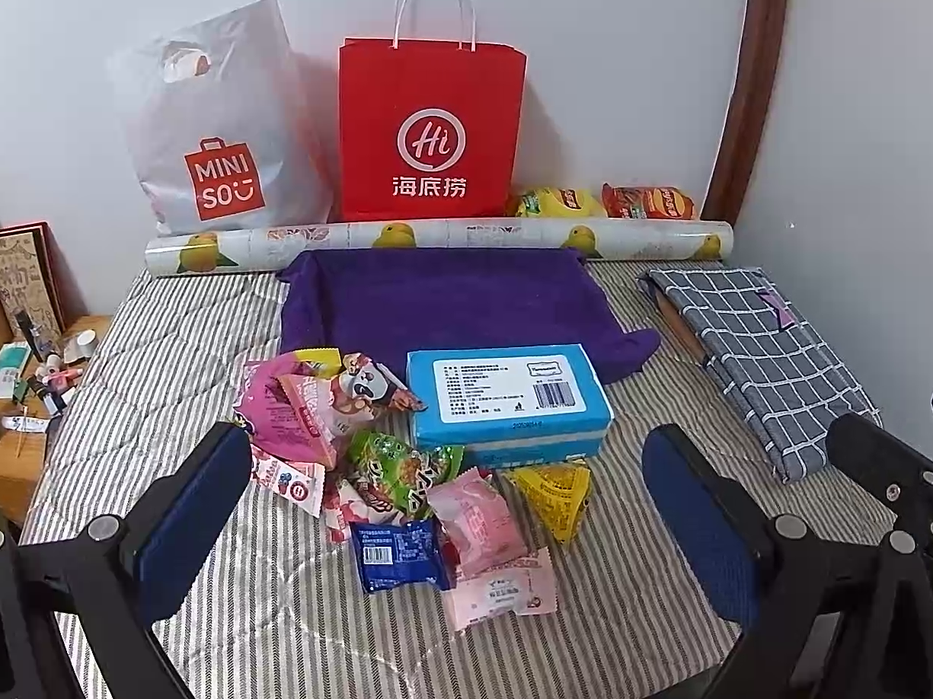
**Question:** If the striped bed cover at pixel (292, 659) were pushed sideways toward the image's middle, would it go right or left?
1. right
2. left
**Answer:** 1

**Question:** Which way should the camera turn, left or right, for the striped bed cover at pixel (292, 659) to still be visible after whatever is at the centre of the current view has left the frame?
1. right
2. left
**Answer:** 2

